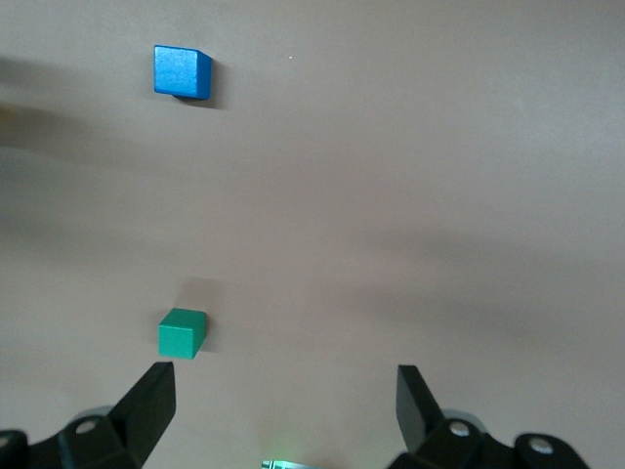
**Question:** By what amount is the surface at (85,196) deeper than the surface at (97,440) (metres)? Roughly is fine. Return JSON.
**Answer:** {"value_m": 0.41}

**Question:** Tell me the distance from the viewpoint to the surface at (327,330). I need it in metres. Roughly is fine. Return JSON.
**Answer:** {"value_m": 0.55}

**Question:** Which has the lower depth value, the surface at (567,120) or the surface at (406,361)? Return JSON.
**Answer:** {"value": "surface at (567,120)"}

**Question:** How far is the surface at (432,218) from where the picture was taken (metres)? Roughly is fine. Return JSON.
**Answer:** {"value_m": 0.50}

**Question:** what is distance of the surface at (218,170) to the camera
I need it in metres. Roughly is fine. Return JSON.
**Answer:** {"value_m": 0.49}

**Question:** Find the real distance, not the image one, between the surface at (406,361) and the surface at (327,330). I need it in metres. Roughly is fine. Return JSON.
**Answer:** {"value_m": 0.13}

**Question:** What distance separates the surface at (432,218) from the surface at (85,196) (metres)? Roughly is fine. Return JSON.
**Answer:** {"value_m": 0.47}

